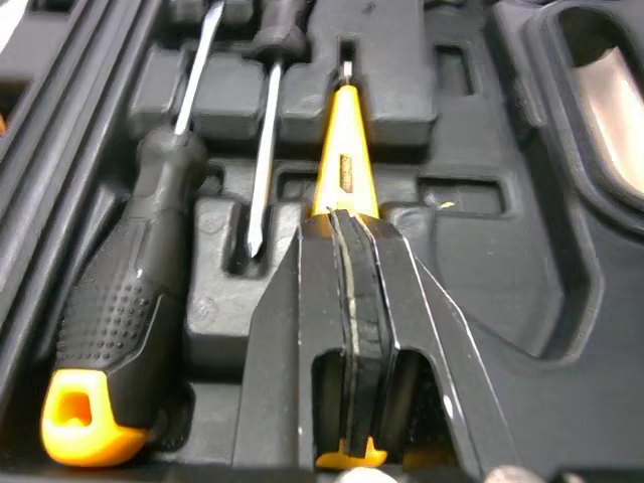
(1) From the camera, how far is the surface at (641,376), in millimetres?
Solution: About 87 millimetres.
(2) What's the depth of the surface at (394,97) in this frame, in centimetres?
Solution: 12.8 centimetres, roughly.
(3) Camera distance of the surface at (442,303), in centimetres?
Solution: Approximately 6.4 centimetres.
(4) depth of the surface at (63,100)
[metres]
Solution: 0.122 metres from the camera.
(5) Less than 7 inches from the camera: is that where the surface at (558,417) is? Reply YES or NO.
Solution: YES
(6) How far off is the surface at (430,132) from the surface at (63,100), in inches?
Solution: Around 4.5 inches, point to point.
